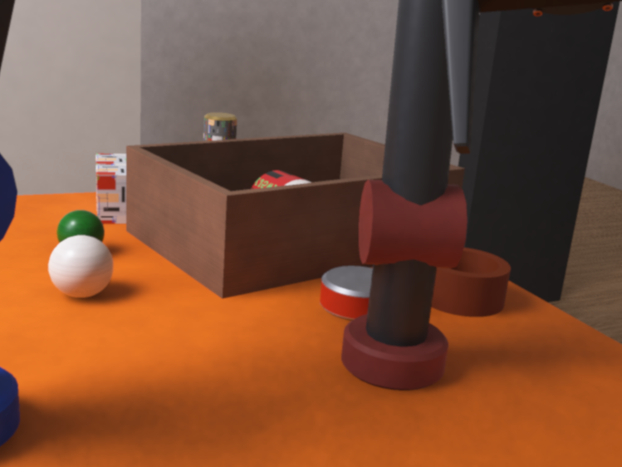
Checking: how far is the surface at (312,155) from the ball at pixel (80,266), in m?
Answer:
Roughly 0.492 m
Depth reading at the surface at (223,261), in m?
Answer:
Roughly 0.801 m
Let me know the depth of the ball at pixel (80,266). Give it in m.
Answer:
Roughly 0.753 m
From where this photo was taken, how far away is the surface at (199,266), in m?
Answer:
Roughly 0.848 m
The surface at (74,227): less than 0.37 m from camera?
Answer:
No
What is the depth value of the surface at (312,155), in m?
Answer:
Roughly 1.152 m
